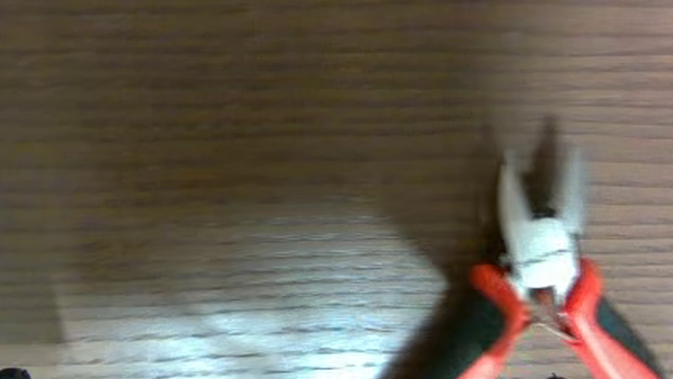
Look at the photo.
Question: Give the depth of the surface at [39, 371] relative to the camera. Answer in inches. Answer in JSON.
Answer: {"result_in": 4.1}

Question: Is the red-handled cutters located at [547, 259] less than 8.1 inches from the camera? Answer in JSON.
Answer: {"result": true}

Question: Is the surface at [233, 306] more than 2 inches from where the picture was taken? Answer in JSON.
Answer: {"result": true}

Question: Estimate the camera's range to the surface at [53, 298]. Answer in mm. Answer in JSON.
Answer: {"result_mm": 102}

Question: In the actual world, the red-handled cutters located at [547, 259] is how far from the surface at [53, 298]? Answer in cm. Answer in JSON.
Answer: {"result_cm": 10.4}

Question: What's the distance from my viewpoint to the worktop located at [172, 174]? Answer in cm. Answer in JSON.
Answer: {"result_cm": 10.1}

